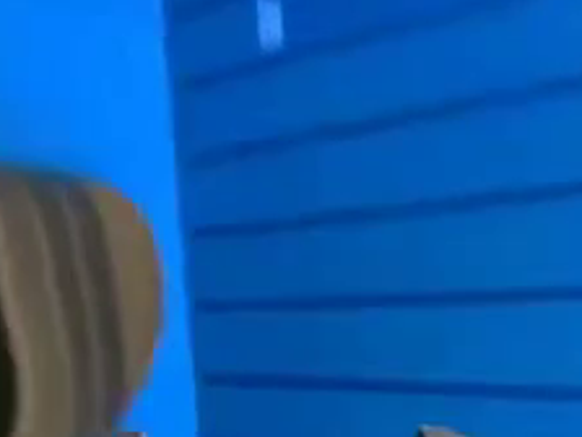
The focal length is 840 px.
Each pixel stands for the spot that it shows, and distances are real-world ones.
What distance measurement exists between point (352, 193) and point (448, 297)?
0.177ft

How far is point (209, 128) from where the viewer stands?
14.17 inches

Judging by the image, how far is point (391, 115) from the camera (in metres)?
0.313

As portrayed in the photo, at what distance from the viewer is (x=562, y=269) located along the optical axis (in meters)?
0.275

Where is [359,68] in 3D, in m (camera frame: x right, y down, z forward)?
(0.024, -0.053, 0.321)

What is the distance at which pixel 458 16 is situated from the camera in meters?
0.299

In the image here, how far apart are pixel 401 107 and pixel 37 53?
0.136m

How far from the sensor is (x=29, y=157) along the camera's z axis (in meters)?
0.310

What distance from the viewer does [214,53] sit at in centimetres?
35.9

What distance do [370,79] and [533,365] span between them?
11.7 cm

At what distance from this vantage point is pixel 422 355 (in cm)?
30.1

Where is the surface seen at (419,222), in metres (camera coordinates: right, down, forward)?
(0.044, 0.002, 0.305)

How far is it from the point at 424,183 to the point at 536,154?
0.040 meters

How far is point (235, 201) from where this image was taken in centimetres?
35.2

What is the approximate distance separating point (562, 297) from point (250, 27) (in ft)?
0.531

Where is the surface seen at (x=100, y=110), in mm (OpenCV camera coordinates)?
(-77, -43, 341)

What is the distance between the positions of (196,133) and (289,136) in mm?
48

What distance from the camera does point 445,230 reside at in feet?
0.980
